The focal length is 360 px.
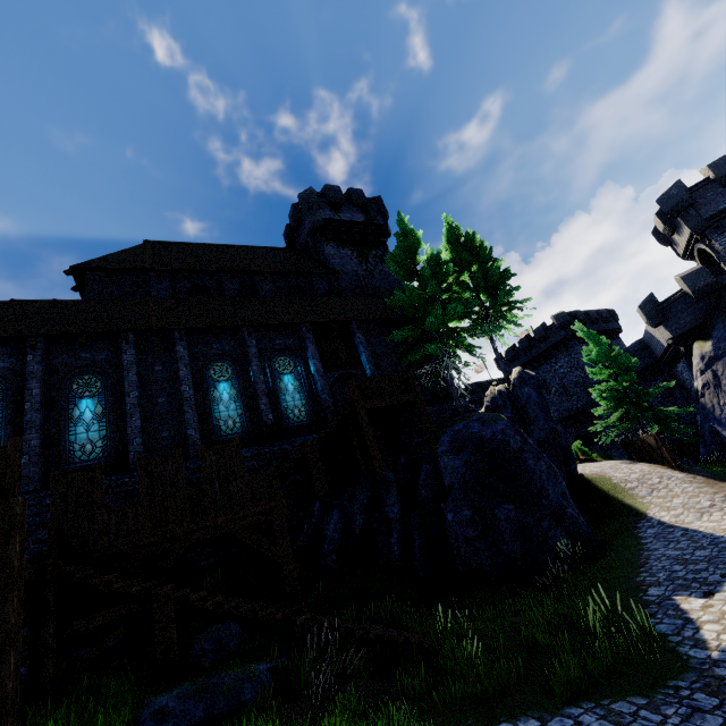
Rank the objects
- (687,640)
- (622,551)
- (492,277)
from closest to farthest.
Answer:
(687,640) < (622,551) < (492,277)

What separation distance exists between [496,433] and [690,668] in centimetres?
860

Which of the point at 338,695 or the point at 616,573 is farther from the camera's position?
the point at 616,573

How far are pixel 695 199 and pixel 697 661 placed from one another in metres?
29.6

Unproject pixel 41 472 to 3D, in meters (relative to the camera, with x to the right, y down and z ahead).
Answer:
(-10.99, 3.74, 12.41)

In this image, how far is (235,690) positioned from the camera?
6852 millimetres

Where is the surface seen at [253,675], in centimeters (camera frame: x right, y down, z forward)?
(-216, 615, 715)

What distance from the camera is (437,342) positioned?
1845 cm

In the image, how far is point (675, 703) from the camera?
541 cm

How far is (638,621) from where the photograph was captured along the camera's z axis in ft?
24.8

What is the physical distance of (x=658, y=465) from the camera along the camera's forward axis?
20.6 meters

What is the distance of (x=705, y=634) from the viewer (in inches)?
271

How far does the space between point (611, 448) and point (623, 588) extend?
1309 inches

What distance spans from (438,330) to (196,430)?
1245 centimetres

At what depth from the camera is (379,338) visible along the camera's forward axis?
70.0 ft

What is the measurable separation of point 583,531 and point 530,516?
2.43m

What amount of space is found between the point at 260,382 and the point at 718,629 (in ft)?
51.3

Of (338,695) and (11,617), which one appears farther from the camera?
(338,695)

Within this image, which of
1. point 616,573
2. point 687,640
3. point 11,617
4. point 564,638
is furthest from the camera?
point 616,573

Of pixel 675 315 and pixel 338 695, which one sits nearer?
pixel 338 695

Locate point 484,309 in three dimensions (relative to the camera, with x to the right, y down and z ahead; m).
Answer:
(7.68, -3.40, 22.88)

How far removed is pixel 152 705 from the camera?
640 cm

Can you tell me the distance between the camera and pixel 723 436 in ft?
69.2
